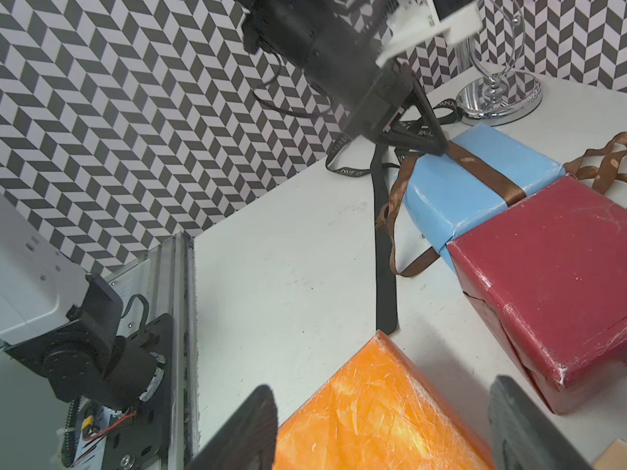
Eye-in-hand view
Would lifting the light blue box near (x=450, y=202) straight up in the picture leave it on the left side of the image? no
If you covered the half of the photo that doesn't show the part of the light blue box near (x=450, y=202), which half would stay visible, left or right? right
